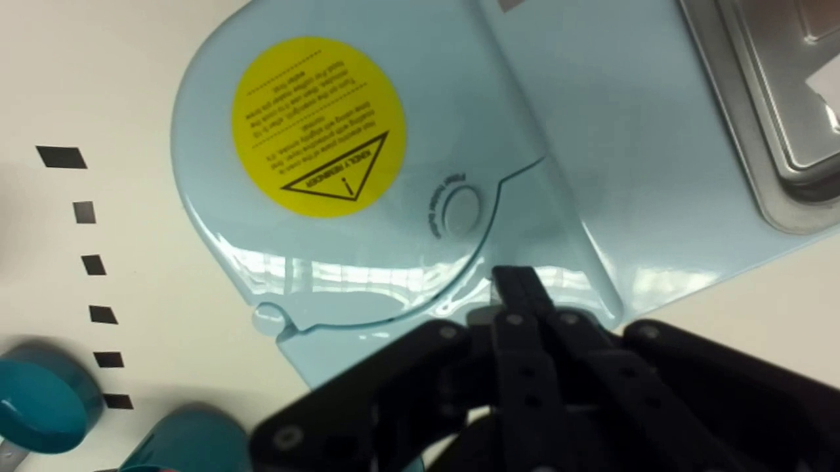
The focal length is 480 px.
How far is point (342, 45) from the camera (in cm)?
16.9
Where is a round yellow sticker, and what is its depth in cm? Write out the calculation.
Position in the image: (319, 120)
Opposite edges: (318, 37), (318, 217)
Span in the image = 217 - 37 = 180 px
Real span: about 6.6 cm
Distance = focal length * real span / span in the image = 480 * 6.6 / 180 = 17.6 cm
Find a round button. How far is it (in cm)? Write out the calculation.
Position in the image: (462, 207)
Opposite edges: (458, 235), (465, 186)
Span in the image = sqrt((465 - 458)^2 + (235 - 186)^2) = 49 px
Real span: about 2.0 cm
Distance = focal length * real span / span in the image = 480 * 2.0 / 49 = 19.6 cm
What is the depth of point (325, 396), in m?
0.097
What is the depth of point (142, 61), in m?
0.370
